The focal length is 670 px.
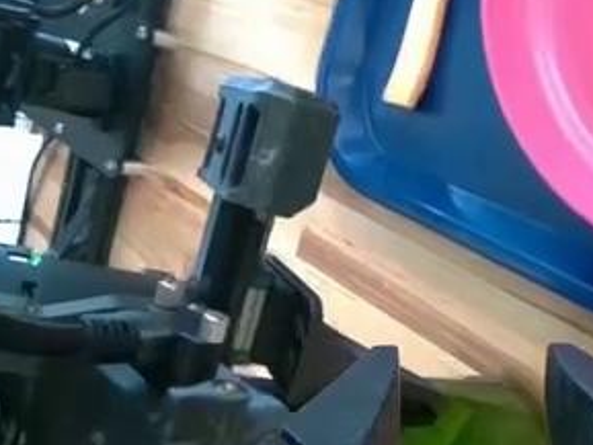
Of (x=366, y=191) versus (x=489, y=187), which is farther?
(x=366, y=191)

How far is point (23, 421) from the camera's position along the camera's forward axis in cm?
17.0

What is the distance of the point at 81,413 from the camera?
6.17 inches

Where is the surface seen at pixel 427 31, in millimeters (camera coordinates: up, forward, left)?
(100, 345, -69)

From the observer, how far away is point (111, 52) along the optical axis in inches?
22.35

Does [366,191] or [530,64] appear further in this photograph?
[366,191]

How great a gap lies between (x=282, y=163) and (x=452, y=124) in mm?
193

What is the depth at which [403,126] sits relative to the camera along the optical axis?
366mm

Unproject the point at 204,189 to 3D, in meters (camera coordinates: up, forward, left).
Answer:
(0.024, 0.513, 0.065)

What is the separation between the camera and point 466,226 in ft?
1.026

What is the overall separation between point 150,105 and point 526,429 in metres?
0.416

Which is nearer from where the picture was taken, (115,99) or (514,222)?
(514,222)

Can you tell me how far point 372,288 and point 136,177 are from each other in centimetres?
28.2

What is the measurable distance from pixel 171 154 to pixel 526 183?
32.1 centimetres

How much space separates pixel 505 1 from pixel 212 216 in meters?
0.177

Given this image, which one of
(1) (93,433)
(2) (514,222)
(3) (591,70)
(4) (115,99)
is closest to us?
(1) (93,433)

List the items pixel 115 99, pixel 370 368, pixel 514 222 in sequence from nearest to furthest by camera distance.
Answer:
pixel 370 368 < pixel 514 222 < pixel 115 99

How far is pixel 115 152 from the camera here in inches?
22.60

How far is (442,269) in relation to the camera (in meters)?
0.343

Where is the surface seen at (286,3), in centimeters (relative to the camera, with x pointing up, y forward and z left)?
(14.6, 45.7, 0.4)

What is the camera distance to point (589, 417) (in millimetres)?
78

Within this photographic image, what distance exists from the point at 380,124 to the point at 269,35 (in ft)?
0.431

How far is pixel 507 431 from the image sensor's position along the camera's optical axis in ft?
0.864
